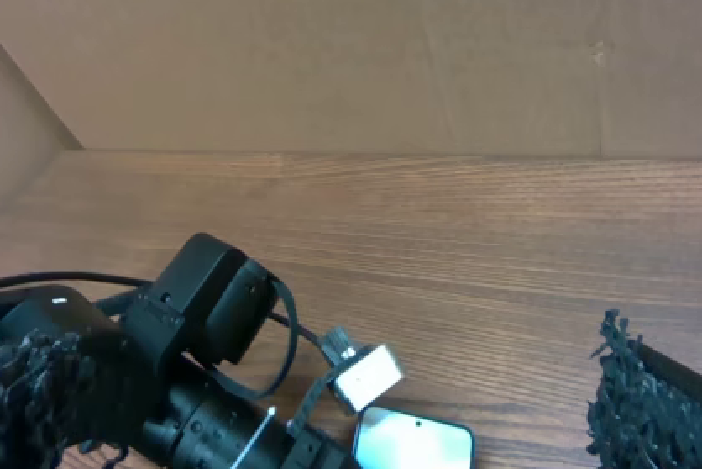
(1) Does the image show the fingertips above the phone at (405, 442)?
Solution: yes
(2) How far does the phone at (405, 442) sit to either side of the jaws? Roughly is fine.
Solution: right by 4 cm
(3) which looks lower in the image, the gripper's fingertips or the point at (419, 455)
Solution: the point at (419, 455)
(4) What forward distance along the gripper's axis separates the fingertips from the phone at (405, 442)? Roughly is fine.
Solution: 17 cm
